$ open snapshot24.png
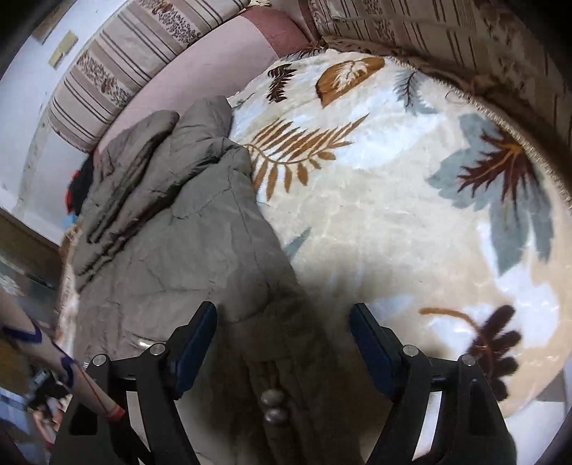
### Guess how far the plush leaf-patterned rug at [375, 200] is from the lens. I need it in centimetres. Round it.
14cm

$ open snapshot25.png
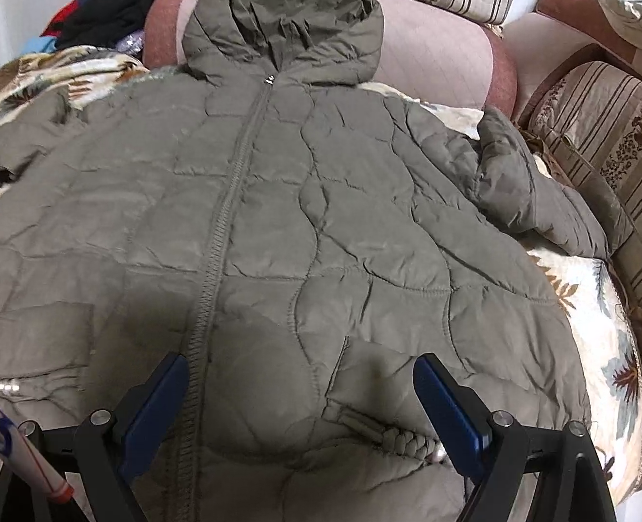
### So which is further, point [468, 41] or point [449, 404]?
point [468, 41]

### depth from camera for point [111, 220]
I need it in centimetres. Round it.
17cm

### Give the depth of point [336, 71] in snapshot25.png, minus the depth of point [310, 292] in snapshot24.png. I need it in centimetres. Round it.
21cm

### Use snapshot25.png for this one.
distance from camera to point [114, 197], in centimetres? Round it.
18cm

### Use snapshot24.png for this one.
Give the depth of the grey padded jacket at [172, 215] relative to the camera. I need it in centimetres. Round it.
23cm

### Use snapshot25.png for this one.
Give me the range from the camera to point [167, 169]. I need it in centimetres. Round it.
21cm

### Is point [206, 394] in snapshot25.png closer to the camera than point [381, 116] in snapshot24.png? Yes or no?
yes

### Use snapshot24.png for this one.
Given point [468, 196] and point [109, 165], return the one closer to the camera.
point [468, 196]

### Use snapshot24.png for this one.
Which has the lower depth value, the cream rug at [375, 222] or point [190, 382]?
point [190, 382]

